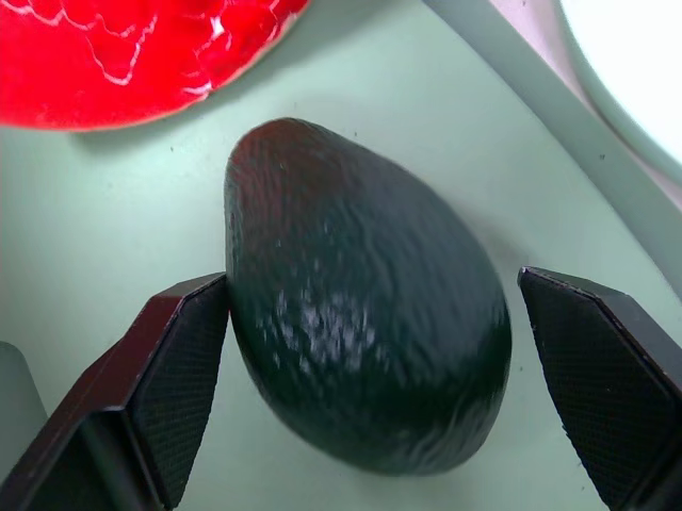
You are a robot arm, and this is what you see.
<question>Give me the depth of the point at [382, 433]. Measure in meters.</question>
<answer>0.070 m.</answer>
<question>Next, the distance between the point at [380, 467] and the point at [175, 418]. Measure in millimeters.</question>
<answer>38 mm.</answer>
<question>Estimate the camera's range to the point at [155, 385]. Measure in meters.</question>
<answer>0.062 m.</answer>
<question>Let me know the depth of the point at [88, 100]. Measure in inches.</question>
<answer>4.9 in.</answer>
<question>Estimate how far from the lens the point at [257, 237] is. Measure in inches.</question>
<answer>3.3 in.</answer>
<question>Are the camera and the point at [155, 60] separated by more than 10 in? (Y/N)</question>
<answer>N.</answer>
